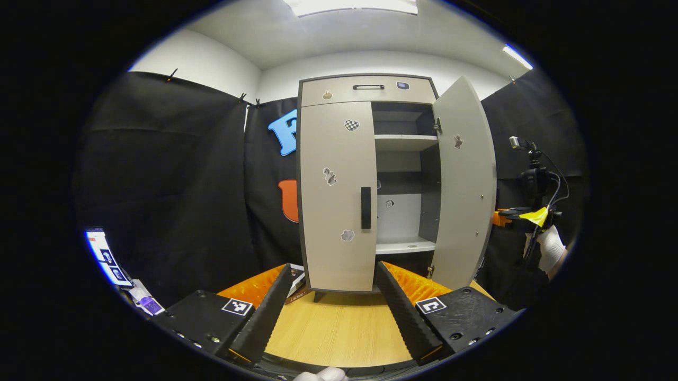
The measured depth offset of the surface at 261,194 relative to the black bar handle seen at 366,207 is fifty-three centimetres.
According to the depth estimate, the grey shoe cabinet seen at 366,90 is fifty centimetres from the camera.
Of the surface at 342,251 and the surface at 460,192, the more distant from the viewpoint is the surface at 342,251.
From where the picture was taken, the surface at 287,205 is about one hundred three centimetres away.
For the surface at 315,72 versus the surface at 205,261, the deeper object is the surface at 315,72.
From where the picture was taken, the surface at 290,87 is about one hundred thirty-three centimetres away.
